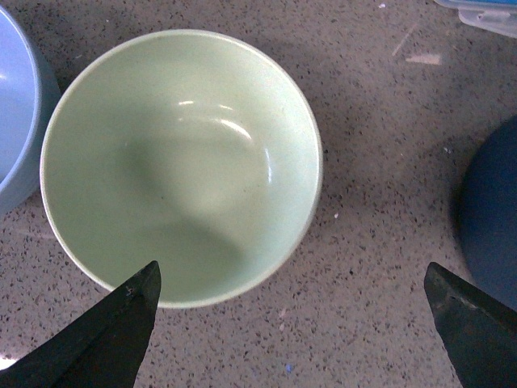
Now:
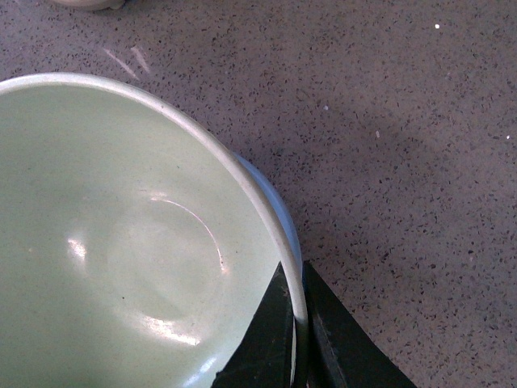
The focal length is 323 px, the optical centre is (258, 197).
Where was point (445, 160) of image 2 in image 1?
out of view
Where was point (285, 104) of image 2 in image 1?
out of view
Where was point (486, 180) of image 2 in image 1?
out of view
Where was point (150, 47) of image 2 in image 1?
out of view
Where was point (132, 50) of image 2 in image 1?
out of view
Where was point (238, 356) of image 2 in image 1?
on the gripper
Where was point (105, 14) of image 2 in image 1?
out of view
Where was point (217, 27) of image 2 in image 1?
out of view
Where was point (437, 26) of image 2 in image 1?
out of view
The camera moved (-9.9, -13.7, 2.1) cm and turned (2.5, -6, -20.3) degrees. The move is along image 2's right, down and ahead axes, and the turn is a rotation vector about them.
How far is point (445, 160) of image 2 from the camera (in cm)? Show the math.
In image 1: out of view, so can't triangulate
Estimated depth ~ 21.1 cm
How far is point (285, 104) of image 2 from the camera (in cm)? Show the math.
In image 1: out of view, so can't triangulate
Estimated depth ~ 22.3 cm
